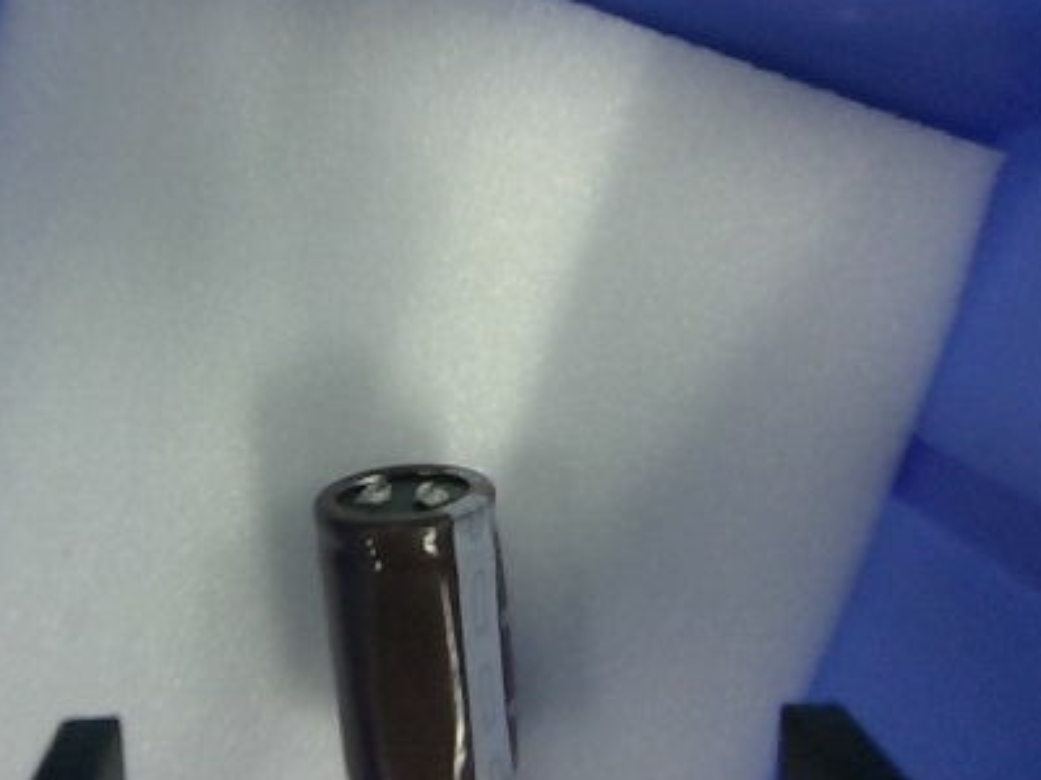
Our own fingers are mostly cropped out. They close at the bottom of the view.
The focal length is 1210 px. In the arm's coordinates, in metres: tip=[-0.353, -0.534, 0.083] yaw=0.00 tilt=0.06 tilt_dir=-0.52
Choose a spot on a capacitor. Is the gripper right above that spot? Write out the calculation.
Capacitor: pixel (410, 543)
Where the gripper would land: (415, 621)
Error right in the picture ~ 0.000 m
Error up in the picture ~ 0.014 m
Picture right, in the arm's axes = (cos(yaw), sin(yaw)) = (cos(0.00), sin(0.00)) = (1.000, 0.000)
Picture up, in the arm's axes = (-sin(yaw), cos(yaw)) = (0.000, 1.000)
Move = error right * picture right + error up * picture up = 0.000 * (1.000, 0.000) + 0.014 * (0.000, 1.000) = (0.000, 0.014) m
Target = tip + move = (-0.353, -0.534) + (0.000, 0.014) = (-0.353, -0.520) m
Length of the move = sqrt(0.000**2 + 0.014**2) = 0.014 m
Lined up (within 0.02 m)? 0.014 < 0.02, so yes
